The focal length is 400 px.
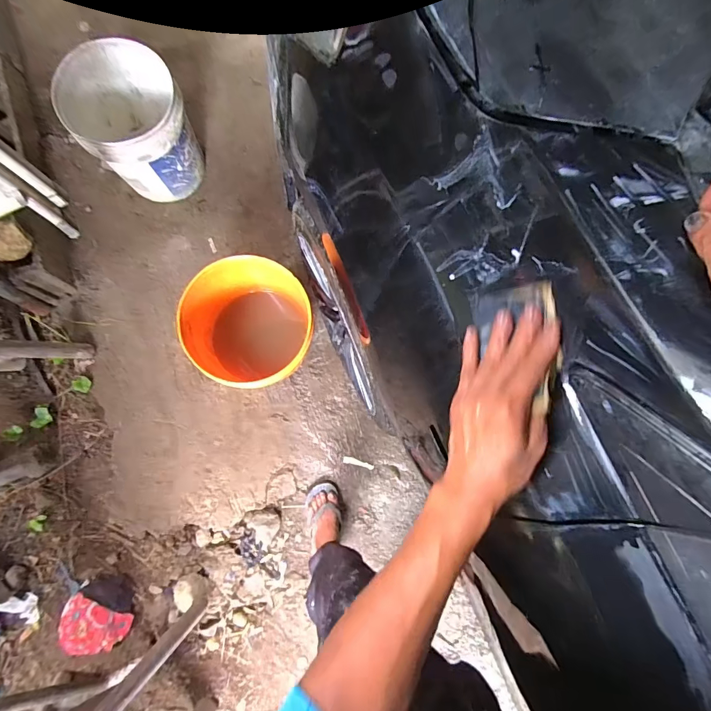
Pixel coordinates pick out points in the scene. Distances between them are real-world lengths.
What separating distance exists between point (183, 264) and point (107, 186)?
0.347 metres

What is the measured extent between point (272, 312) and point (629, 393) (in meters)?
1.084

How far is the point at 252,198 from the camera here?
1.336 metres

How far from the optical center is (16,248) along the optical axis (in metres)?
1.060

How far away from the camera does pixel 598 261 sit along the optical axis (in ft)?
0.977

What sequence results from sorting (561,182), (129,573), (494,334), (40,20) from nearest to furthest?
(561,182) < (494,334) < (129,573) < (40,20)

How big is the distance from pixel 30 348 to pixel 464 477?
115.9 centimetres

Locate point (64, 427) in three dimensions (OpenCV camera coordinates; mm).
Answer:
(-858, 213, 1188)

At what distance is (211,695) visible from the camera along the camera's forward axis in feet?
3.762

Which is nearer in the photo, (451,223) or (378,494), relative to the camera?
(451,223)

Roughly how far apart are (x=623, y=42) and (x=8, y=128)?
65.46 inches

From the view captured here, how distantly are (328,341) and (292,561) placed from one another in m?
0.682

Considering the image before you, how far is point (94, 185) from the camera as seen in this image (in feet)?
4.304

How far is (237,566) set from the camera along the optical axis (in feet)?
3.974

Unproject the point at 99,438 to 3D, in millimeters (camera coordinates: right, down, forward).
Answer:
(-761, 247, 1197)

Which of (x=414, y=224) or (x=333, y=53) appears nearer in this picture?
(x=414, y=224)

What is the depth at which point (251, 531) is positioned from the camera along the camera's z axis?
1.228 metres

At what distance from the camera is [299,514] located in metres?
1.240

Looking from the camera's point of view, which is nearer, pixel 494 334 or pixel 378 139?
pixel 494 334

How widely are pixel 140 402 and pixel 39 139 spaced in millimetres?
944

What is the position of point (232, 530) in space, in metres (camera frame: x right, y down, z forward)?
(-0.372, 0.530, 1.221)

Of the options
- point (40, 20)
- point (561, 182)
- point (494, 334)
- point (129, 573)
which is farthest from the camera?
point (40, 20)

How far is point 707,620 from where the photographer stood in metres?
0.275
